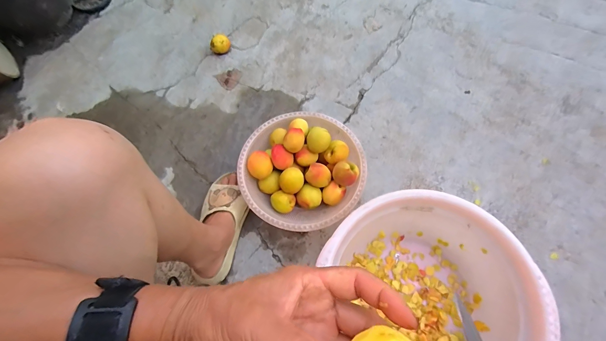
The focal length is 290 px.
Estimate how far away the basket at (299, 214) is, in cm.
66.7
